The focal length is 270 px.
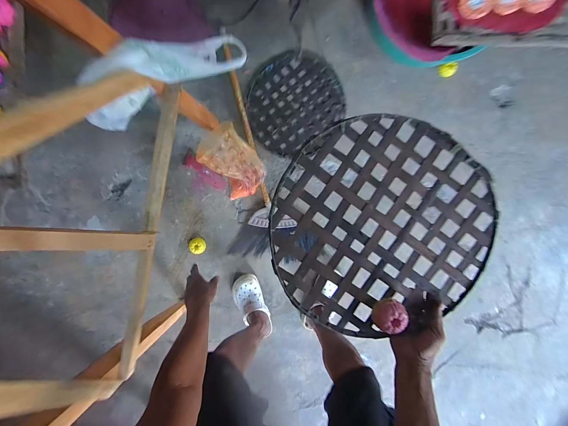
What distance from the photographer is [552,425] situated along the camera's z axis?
1.02 meters

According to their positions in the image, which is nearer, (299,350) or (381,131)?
(381,131)

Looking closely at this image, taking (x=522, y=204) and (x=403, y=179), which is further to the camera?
(x=522, y=204)

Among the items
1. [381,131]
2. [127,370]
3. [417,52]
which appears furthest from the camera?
[417,52]

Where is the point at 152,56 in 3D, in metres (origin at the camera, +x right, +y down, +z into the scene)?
(-0.204, -0.244, 0.416)

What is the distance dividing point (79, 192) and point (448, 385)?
1573mm

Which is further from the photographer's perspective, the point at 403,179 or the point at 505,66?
the point at 505,66

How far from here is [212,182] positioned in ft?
3.21

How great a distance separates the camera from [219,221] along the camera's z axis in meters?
1.00

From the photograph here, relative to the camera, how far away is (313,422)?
3.061 feet

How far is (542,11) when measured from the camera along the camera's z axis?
0.72m

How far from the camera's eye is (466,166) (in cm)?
47.8

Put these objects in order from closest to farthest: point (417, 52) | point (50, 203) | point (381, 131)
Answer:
point (381, 131) < point (417, 52) < point (50, 203)

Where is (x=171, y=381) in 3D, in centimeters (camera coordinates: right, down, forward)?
(-15.8, 23.5, 37.4)

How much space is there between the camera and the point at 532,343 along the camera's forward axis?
1014 mm

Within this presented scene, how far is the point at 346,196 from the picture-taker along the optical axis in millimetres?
477

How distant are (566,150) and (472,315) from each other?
69.1 centimetres

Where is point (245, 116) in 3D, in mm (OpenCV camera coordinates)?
(-136, -344, 954)

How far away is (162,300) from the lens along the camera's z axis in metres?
1.01

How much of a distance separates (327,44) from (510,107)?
27.77 inches

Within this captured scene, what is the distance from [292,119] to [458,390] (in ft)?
4.04

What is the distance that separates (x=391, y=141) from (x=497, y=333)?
1019mm

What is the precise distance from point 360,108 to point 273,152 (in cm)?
35.5
